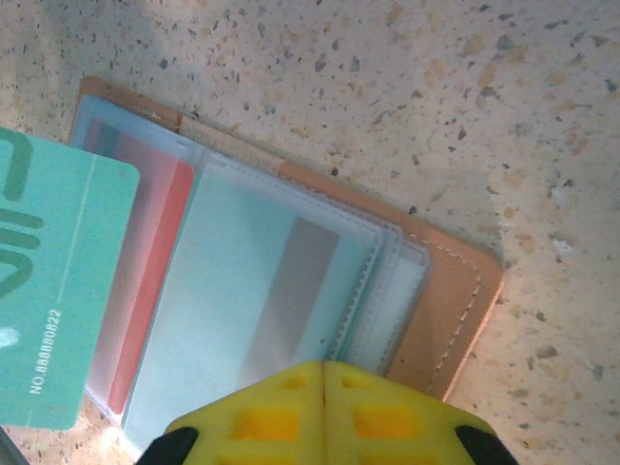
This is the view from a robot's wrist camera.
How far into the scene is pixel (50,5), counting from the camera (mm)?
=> Around 178 mm.
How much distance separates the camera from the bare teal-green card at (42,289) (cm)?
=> Looks like 11.9 cm.
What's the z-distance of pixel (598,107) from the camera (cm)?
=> 7.1 cm or so.
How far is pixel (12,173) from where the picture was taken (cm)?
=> About 11.1 cm.
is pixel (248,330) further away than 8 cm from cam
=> Yes
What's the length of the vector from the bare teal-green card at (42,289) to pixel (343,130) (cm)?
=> Straight line: 9.6 cm.
